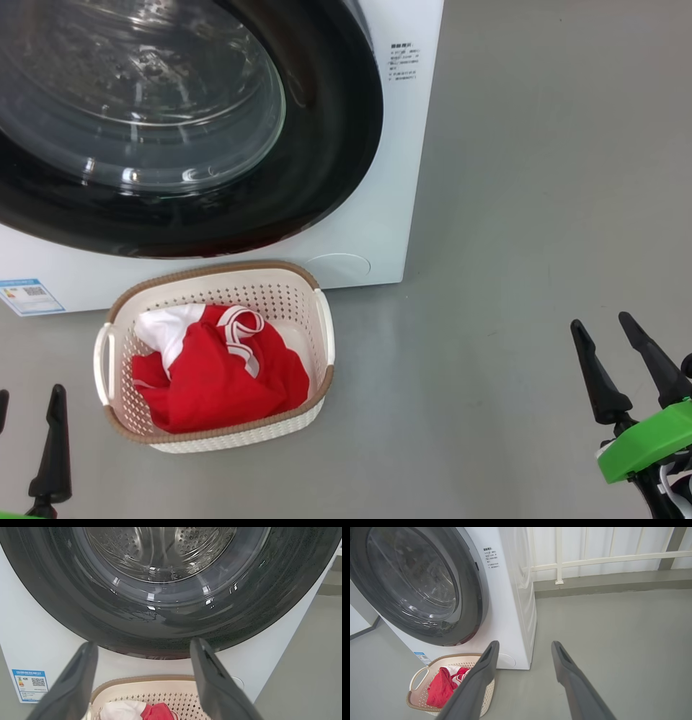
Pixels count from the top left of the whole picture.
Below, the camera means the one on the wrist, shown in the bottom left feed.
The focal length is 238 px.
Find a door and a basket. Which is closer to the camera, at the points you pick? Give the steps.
Door: at (171, 619), depth ≈ 40.7 cm
Basket: at (176, 691), depth ≈ 51.2 cm
Depths: 40.7 < 51.2
Answer: door
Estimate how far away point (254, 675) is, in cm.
53.4
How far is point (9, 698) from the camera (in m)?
0.54
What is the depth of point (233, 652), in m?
0.49
